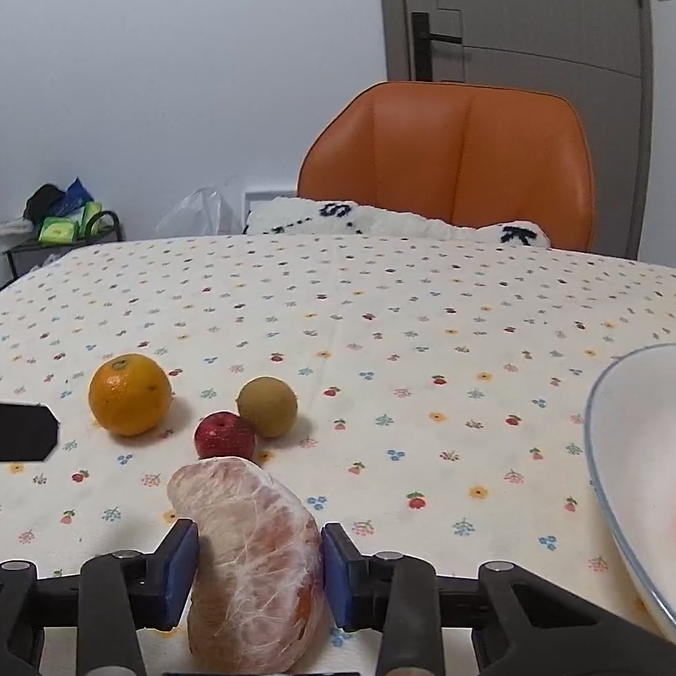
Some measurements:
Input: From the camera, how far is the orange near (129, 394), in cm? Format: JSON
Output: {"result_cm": 21.8}
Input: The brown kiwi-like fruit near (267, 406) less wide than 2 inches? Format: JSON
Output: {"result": true}
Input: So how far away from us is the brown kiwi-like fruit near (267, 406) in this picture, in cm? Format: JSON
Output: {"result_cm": 21.0}
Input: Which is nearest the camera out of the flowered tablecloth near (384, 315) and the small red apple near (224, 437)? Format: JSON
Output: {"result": "small red apple"}
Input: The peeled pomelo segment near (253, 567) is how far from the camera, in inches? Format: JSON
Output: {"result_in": 4.8}
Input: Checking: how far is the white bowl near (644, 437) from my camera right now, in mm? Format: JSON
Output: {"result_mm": 169}
